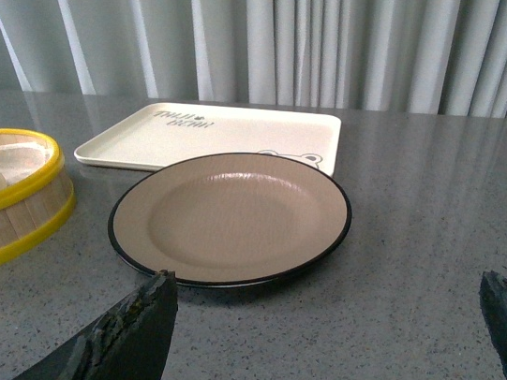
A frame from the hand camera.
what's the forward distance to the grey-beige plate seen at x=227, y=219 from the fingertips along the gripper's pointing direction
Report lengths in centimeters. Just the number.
24.2

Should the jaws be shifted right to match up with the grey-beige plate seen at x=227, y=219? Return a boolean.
false

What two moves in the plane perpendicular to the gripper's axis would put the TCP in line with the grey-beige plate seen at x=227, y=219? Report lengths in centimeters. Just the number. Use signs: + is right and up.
(-7.4, -13.9)

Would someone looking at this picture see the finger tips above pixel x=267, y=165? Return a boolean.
false

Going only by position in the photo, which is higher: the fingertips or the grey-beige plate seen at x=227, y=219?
the grey-beige plate seen at x=227, y=219

